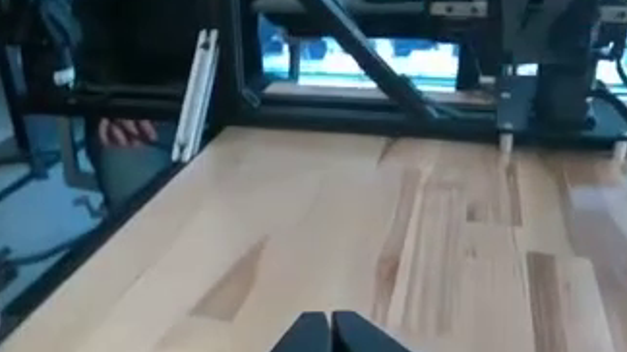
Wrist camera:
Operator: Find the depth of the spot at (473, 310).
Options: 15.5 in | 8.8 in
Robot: 15.5 in
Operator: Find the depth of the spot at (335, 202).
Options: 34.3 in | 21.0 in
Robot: 21.0 in
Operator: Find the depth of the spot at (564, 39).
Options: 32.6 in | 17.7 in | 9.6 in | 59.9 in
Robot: 17.7 in
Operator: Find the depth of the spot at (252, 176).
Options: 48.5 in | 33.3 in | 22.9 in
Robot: 22.9 in
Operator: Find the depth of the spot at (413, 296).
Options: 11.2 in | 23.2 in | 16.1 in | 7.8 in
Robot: 16.1 in
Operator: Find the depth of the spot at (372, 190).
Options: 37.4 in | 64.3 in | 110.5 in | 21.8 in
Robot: 21.8 in
